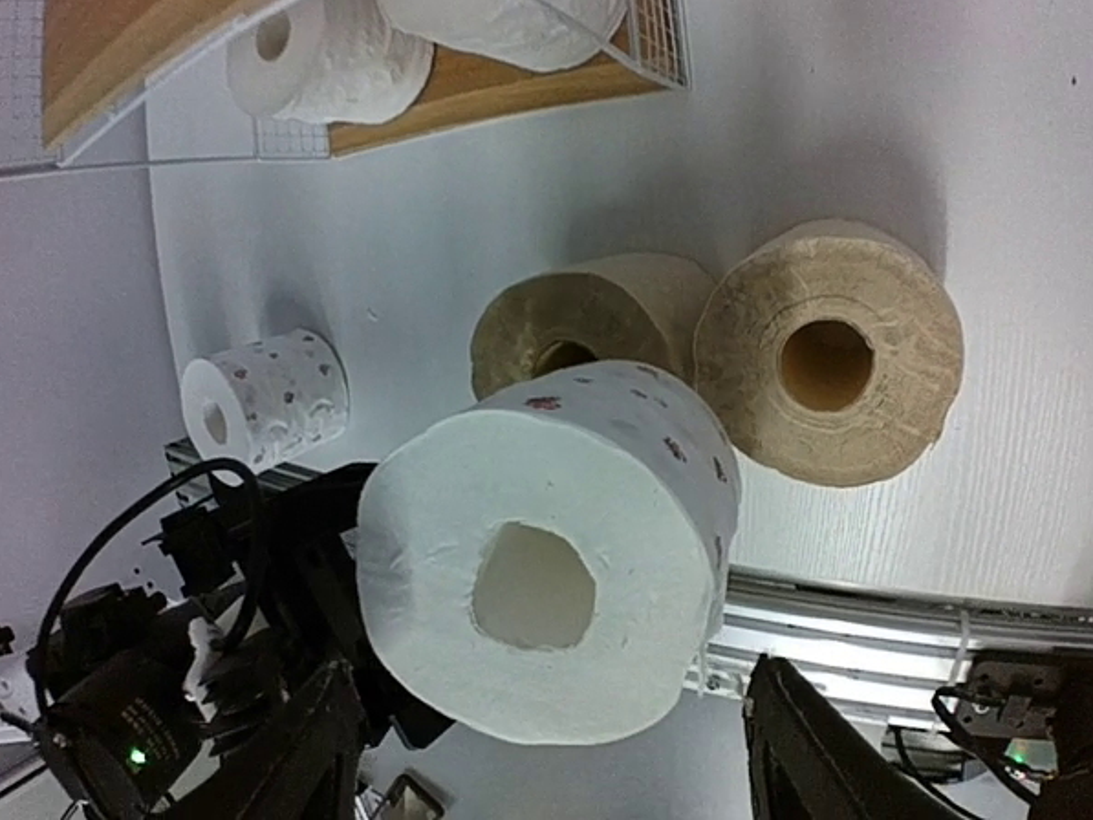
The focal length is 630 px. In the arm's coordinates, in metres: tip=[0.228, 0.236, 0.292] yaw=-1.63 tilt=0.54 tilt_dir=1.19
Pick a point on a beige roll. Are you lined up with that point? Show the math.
Beige roll: pixel (828, 339)
Spot straight below the gripper: (678, 531)
Gap right in the image ~ 0.019 m
Gap up in the image ~ 0.018 m
Image right, in the arm's axes = (cos(yaw), sin(yaw)) = (cos(-1.63), sin(-1.63)) = (-0.059, -0.998)
Image up, in the arm's axes = (-sin(yaw), cos(yaw)) = (0.998, -0.059)
Move = gap right * image right + gap up * image up = 0.019 * (-0.059, -0.998) + 0.018 * (0.998, -0.059) = (0.017, -0.020) m
Target = tip + move = (0.228, 0.236) + (0.017, -0.020) = (0.245, 0.216) m
Distance to move = sqrt(0.017**2 + (-0.020)**2) = 0.026 m
Lined up (within 0.02 m)? 0.026 >= 0.02, so no
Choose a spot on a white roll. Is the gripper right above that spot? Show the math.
White roll: pixel (266, 399)
Spot straight below the gripper: (678, 531)
Gap right in the image ~ -0.382 m
Gap up in the image ~ -0.070 m (as if seen from straight overhead; perspective puts the point's pixel above the landing spot)
Image right, in the arm's axes = (cos(yaw), sin(yaw)) = (cos(-1.63), sin(-1.63)) = (-0.059, -0.998)
Image up, in the arm's axes = (-sin(yaw), cos(yaw)) = (0.998, -0.059)
Move = gap right * image right + gap up * image up = -0.382 * (-0.059, -0.998) + (-0.070) * (0.998, -0.059) = (-0.047, 0.385) m
Target = tip + move = (0.228, 0.236) + (-0.047, 0.385) = (0.181, 0.621) m
Distance to move = sqrt((-0.047)**2 + 0.385**2) = 0.388 m
Lined up (within 0.02 m)? 0.388 >= 0.02, so no
